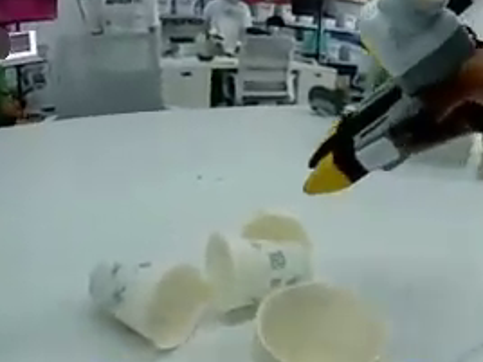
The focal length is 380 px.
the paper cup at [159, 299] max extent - 9.1 cm
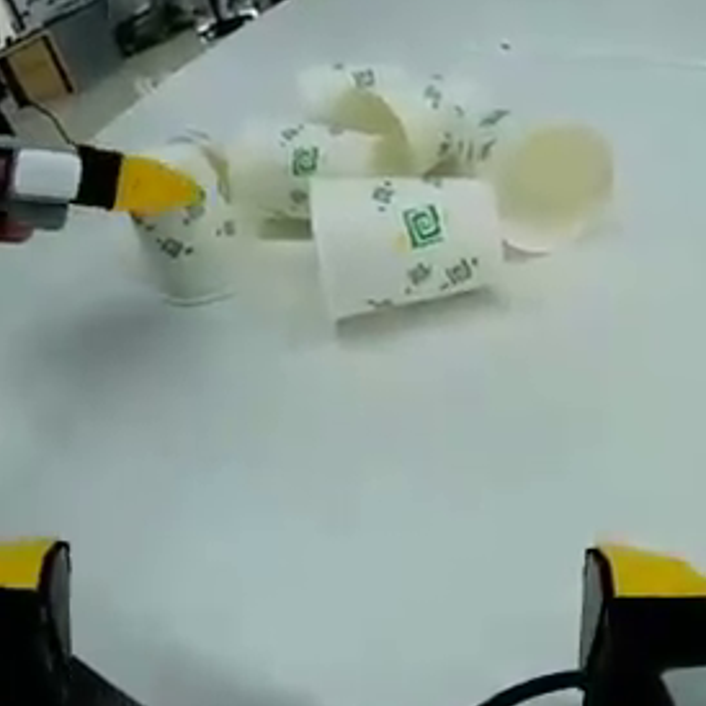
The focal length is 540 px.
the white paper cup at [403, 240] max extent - 8.3 cm
